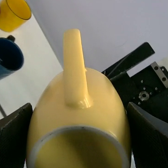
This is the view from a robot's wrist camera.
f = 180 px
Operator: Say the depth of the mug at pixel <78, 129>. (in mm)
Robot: The mug at pixel <78, 129> sits about 92 millimetres away.
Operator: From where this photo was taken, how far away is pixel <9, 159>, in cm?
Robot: About 9.5 centimetres.
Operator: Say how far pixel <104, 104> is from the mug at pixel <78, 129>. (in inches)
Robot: Looks like 1.0 inches.
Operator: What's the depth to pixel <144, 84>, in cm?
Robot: 27.8 centimetres or so.
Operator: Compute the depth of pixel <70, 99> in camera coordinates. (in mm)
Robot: Approximately 100 millimetres.
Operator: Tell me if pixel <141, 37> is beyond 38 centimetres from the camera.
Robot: Yes.
